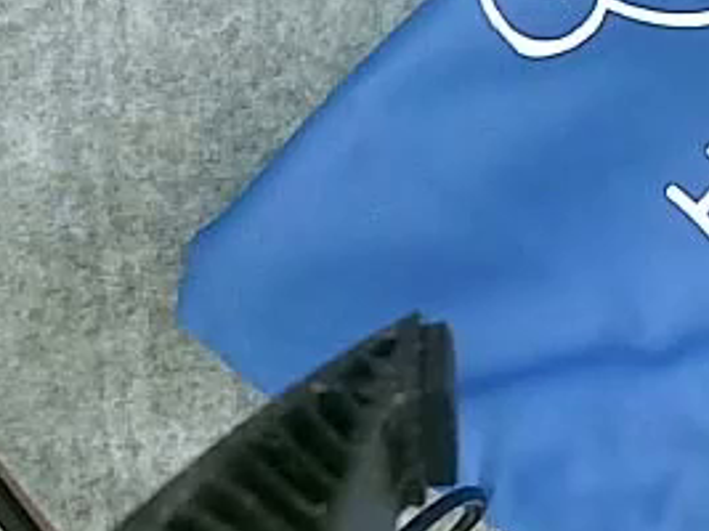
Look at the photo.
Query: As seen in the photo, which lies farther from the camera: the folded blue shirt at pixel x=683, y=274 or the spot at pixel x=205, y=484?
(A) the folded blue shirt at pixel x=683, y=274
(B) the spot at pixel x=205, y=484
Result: (A) the folded blue shirt at pixel x=683, y=274
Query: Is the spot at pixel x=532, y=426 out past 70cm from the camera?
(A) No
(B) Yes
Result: (A) No
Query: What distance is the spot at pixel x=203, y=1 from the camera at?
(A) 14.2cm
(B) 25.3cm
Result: (B) 25.3cm
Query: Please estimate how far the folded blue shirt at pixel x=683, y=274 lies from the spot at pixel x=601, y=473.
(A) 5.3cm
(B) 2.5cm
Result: (A) 5.3cm
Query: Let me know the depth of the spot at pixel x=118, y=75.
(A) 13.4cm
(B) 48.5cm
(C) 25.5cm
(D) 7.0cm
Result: (C) 25.5cm
